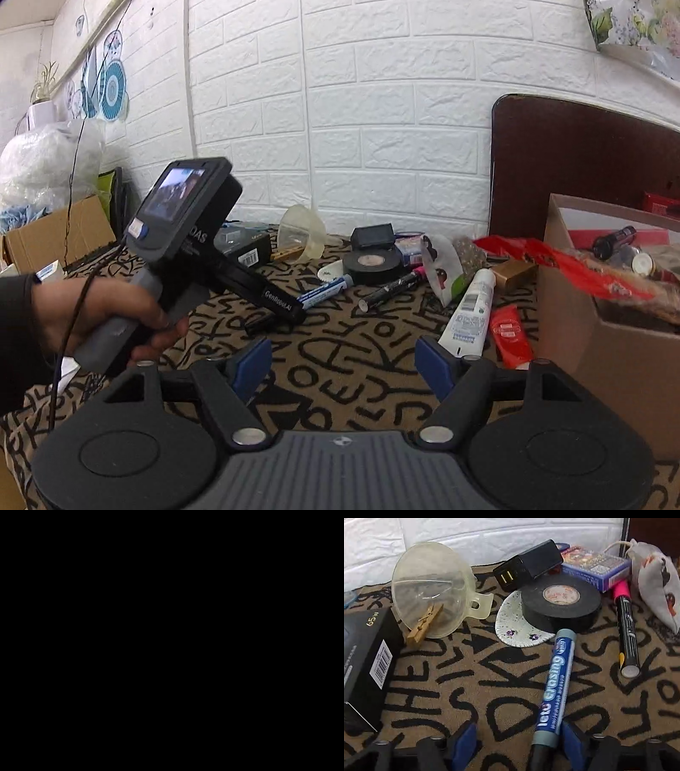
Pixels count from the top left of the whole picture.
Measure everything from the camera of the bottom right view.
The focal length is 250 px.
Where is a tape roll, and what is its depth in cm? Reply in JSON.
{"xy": [561, 602], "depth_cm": 21.3}
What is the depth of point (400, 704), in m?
0.17
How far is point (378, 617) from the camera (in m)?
0.18
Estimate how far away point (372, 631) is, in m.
0.17
